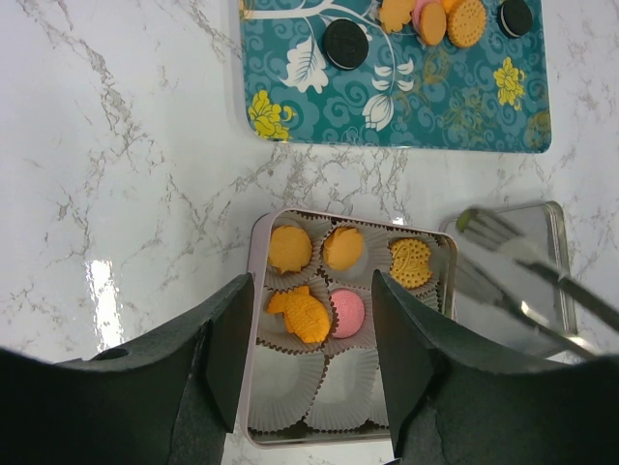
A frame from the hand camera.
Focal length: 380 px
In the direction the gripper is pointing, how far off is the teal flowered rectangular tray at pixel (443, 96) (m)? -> 0.301 m.
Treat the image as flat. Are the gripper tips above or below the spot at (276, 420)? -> Above.
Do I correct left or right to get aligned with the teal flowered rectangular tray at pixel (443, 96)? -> Right.
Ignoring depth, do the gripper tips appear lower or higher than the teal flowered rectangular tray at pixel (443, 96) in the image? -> Lower.
